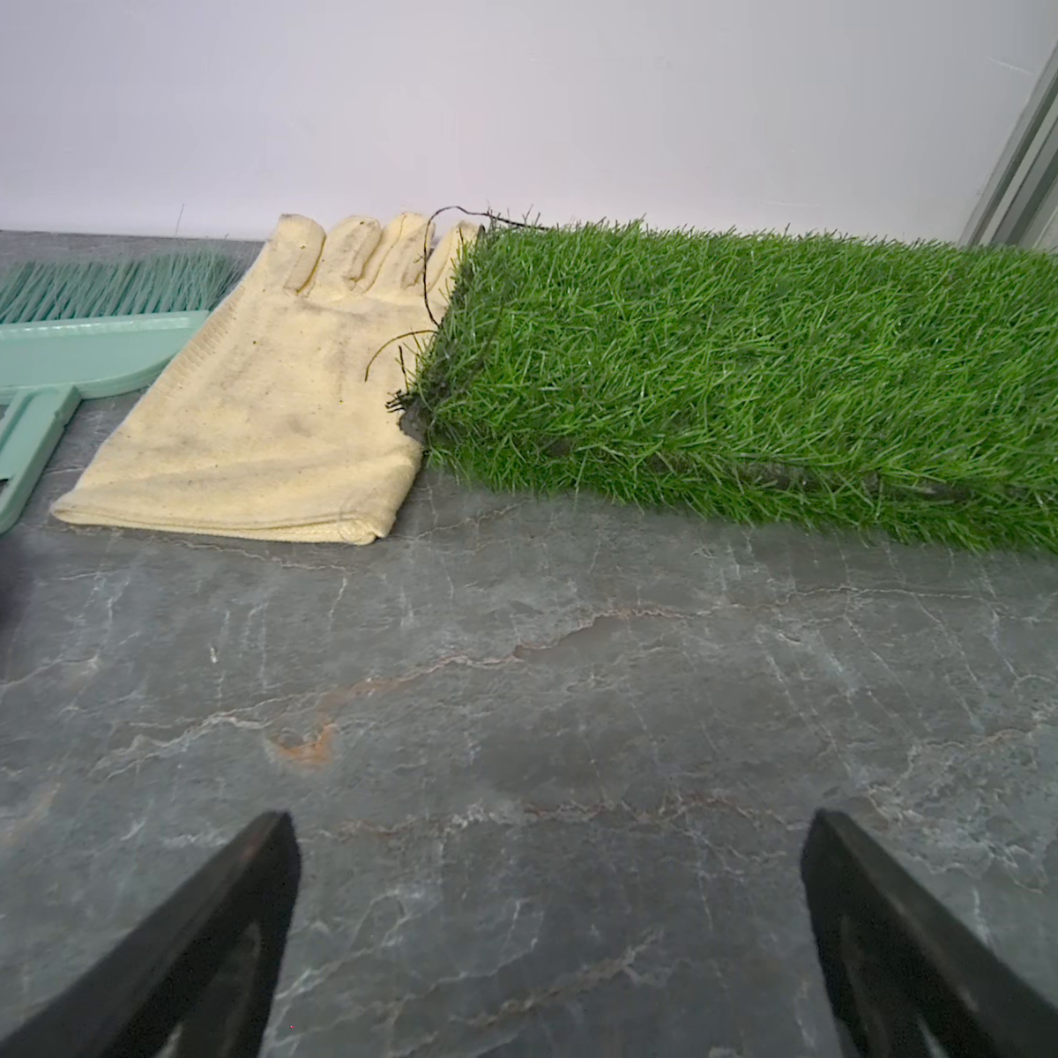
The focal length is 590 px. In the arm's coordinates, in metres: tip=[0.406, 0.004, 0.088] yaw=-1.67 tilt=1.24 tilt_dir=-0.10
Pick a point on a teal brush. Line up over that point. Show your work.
Teal brush: at (79, 332)
Going straight down, the gripper lands at: (544, 957)
Gap right in the picture ~ -0.255 m
Gap up in the picture ~ 0.262 m
Picture right, in the arm's axes = (cos(yaw), sin(yaw)) = (cos(-1.67), sin(-1.67)) = (-0.099, -0.995)
Picture up, in the arm's axes = (-sin(yaw), cos(yaw)) = (0.995, -0.099)
Move = gap right * picture right + gap up * picture up = -0.255 * (-0.099, -0.995) + 0.262 * (0.995, -0.099) = (0.286, 0.228) m
New position = tip + move = (0.406, 0.004) + (0.286, 0.228) = (0.692, 0.232) m
Distance to move = sqrt(0.286**2 + 0.228**2) = 0.366 m
Already lined up (within 0.02 m)? 0.366 >= 0.02, so no
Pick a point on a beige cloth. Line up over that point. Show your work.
Beige cloth: at (262, 446)
Going straight down, the gripper lands at: (544, 957)
Gap right in the picture ~ -0.124 m
Gap up in the picture ~ 0.171 m
Picture right, in the arm's axes = (cos(yaw), sin(yaw)) = (cos(-1.67), sin(-1.67)) = (-0.099, -0.995)
Picture up, in the arm's axes = (-sin(yaw), cos(yaw)) = (0.995, -0.099)
Move = gap right * picture right + gap up * picture up = -0.124 * (-0.099, -0.995) + 0.171 * (0.995, -0.099) = (0.182, 0.106) m
New position = tip + move = (0.406, 0.004) + (0.182, 0.106) = (0.588, 0.110) m
Distance to move = sqrt(0.182**2 + 0.106**2) = 0.211 m
Already lined up (within 0.02 m)? 0.211 >= 0.02, so no
